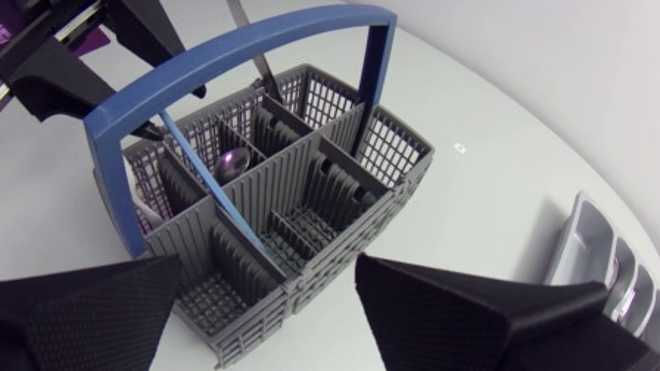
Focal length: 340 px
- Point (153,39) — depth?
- 13.9 centimeters
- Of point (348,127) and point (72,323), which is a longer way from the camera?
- point (348,127)
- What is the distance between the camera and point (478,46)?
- 61.6 centimeters
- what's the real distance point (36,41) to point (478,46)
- 72.2 centimeters
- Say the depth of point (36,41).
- 9.8 centimeters
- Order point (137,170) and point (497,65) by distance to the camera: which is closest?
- point (137,170)
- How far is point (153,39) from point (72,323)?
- 14.5 centimeters
